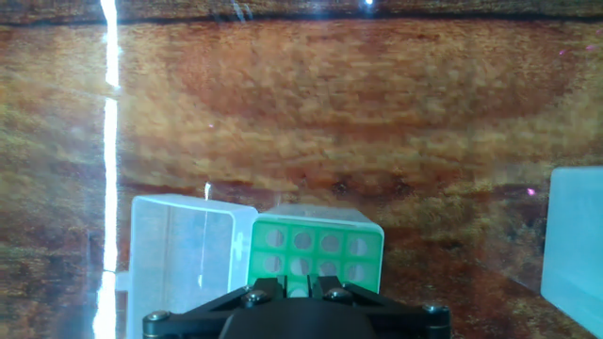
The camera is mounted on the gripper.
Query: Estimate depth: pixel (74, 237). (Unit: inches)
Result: 16.2 in
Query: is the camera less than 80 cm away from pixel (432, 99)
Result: Yes
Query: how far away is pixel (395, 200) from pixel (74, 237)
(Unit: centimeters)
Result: 30.8 cm
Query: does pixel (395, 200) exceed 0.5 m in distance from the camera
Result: No
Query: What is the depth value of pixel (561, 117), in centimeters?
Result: 39.1 cm
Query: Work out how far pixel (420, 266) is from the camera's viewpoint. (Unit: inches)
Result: 15.7 in
